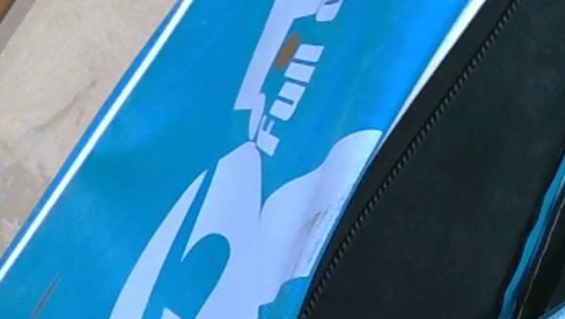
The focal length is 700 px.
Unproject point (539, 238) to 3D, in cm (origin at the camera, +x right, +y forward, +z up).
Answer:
(9.6, 25.5, -2.9)

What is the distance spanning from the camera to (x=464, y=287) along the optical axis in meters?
0.26

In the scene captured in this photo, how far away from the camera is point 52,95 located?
11.97 inches

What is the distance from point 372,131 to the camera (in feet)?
0.46

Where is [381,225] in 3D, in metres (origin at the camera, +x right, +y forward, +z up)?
(0.038, 0.265, -0.025)

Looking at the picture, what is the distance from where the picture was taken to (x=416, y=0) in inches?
5.74

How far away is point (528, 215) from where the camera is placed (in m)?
0.26

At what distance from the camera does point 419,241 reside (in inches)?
10.33

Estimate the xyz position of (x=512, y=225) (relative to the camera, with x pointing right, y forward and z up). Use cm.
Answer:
(8.7, 25.9, -2.5)

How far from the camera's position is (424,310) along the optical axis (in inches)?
10.24

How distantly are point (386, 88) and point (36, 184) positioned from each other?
20.4cm

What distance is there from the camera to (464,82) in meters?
0.26

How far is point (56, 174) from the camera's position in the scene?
0.29 meters
